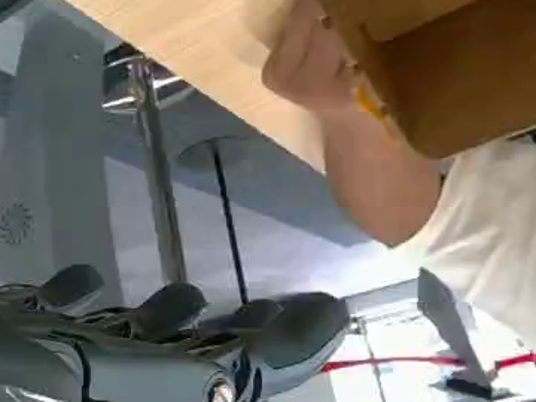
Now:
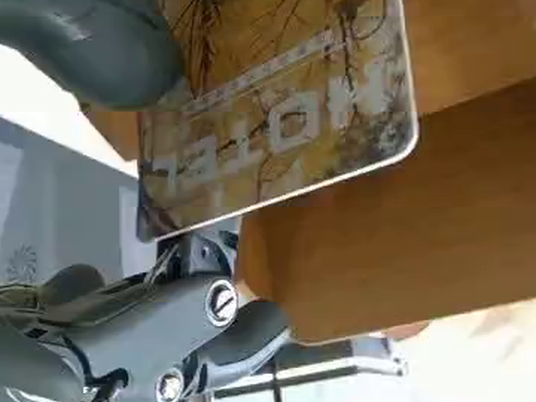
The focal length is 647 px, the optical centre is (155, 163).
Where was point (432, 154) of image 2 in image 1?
[506, 12]
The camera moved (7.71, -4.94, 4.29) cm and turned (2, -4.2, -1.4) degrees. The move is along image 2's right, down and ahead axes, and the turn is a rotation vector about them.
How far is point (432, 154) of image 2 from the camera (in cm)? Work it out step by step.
In image 1: (506, 12)
Lens distortion: small
Without the rotation = (506, 12) rotated by (-2, 4.2, 1.4) degrees = (571, 39)
Parallax in x = 571 - 432 = 139 px
Pixels from centre = 571 - 155 = 416 px
Depth = (focal length · move right - pixels from centre · move ahead) / parallax = (647 · 7.71 - 416 · 4.29) / 139 = (4988.37 - 1784.64) / 139 = 3203.73 / 139 = 23.0 cm
